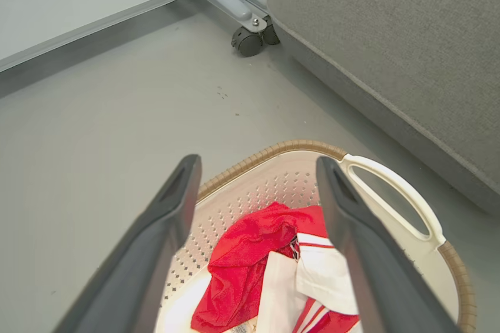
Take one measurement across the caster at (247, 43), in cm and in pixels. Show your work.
True size ≈ 6.4 cm
Edge pixels: (232, 36), (260, 49)
Size in pixels = √((260 - 232)² + (49 - 36)²) = 31 px
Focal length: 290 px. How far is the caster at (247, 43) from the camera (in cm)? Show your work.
Depth = focal length × true size / size in pixels = 290 × 6.4 / 31 = 59.9 cm
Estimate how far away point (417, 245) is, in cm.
27.0
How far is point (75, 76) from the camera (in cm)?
57.8
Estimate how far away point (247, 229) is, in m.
0.353
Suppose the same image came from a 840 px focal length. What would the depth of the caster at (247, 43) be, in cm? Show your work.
Depth = focal length × true size / size in pixels = 840 × 6.4 / 31 = 173.4 cm
